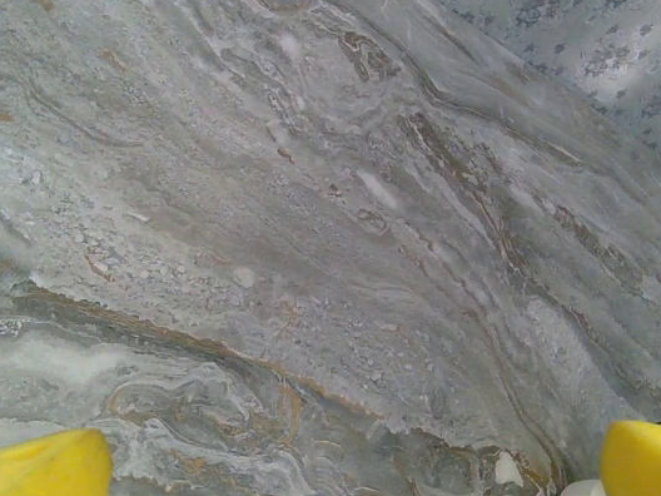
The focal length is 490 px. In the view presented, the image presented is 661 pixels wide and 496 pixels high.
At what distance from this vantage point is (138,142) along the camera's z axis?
0.236m

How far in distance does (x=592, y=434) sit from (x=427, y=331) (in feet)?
0.479

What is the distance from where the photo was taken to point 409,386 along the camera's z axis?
255 mm

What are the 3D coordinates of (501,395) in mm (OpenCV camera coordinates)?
(102, 88, 287)

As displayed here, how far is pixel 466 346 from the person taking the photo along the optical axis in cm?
29.0

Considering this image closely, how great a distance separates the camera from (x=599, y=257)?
16.56 inches

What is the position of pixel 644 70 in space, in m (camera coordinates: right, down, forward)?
(0.367, -0.207, 0.566)

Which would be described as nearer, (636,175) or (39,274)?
(39,274)

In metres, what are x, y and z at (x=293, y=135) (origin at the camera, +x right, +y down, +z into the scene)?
(-0.021, -0.065, 0.291)

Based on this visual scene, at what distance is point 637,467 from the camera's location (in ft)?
0.259

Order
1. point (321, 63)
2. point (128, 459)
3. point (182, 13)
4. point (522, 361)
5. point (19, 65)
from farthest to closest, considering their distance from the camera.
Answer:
point (321, 63) → point (522, 361) → point (182, 13) → point (19, 65) → point (128, 459)

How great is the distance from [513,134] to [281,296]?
0.298 m

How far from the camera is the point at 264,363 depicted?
8.64 inches

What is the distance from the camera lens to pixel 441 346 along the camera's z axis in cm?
27.9

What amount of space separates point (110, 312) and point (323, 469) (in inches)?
4.38

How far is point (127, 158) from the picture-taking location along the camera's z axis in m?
0.229

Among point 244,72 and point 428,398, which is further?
point 244,72

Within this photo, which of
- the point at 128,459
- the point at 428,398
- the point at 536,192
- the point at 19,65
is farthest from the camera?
the point at 536,192

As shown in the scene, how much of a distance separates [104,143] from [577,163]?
43.2 cm

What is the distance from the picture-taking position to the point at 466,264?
32.2cm

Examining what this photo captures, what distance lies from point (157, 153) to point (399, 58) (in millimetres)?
229

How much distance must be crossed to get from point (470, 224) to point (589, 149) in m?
0.256

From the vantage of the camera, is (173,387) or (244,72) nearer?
(173,387)
